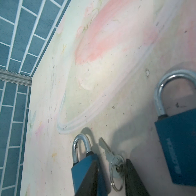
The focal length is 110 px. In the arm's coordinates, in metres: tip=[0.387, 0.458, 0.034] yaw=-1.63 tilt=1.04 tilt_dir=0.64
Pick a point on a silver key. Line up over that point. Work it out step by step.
Silver key: pixel (110, 157)
Going straight down, the gripper lands at: (119, 162)
Offset right in the image ≈ -0.013 m
Offset up in the image ≈ 0.003 m
Image right, in the arm's axes = (cos(yaw), sin(yaw)) = (cos(-1.63), sin(-1.63)) = (-0.059, -0.998)
Image up, in the arm's axes = (-sin(yaw), cos(yaw)) = (0.998, -0.059)
Move = offset right × image right + offset up × image up = -0.013 × (-0.059, -0.998) + 0.003 × (0.998, -0.059) = (0.004, 0.013) m
New position = tip + move = (0.387, 0.458) + (0.004, 0.013) = (0.391, 0.471) m
Length of the move = √(0.004² + 0.013²) = 0.014 m
Lined up already (within 0.02 m)? 0.014 < 0.02, so yes
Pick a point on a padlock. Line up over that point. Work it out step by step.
Padlock: pixel (80, 167)
Going straight down, the gripper lands at: (119, 162)
Offset right in the image ≈ -0.037 m
Offset up in the image ≈ -0.007 m
Image right, in the arm's axes = (cos(yaw), sin(yaw)) = (cos(-1.63), sin(-1.63)) = (-0.059, -0.998)
Image up, in the arm's axes = (-sin(yaw), cos(yaw)) = (0.998, -0.059)
Move = offset right × image right + offset up × image up = -0.037 × (-0.059, -0.998) + (-0.007) × (0.998, -0.059) = (-0.005, 0.037) m
New position = tip + move = (0.387, 0.458) + (-0.005, 0.037) = (0.382, 0.495) m
Length of the move = √((-0.005)² + 0.037²) = 0.037 m
Lined up already (within 0.02 m)? 0.037 ≥ 0.02, so no
